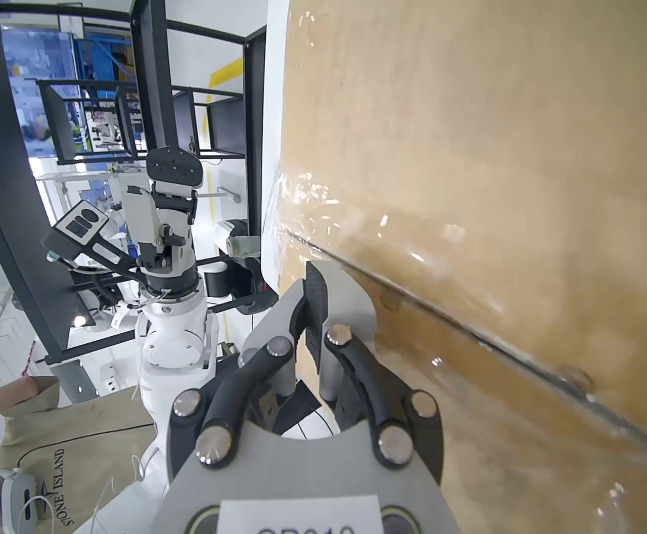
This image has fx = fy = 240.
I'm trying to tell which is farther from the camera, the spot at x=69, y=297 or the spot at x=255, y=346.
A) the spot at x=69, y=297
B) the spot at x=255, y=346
A)
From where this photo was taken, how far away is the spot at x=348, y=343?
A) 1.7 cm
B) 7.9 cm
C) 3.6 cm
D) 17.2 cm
B)
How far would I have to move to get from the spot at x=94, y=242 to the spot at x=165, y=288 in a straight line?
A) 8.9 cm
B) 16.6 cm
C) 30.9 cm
A)
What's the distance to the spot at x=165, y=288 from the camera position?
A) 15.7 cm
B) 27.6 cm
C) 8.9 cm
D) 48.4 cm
B)
